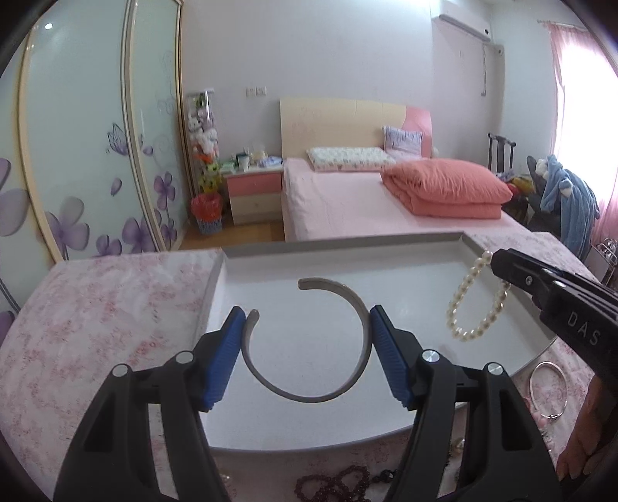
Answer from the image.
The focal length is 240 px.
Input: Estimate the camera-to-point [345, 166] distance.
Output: I'd estimate 1.62 m.
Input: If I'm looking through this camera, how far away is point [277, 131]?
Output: Depth: 1.88 m.
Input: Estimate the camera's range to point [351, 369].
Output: Depth: 0.17 m.
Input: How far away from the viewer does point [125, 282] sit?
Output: It's 0.25 m away.
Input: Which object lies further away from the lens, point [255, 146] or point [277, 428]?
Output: The farther one is point [255, 146].
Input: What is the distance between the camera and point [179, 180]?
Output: I'd estimate 1.69 m.
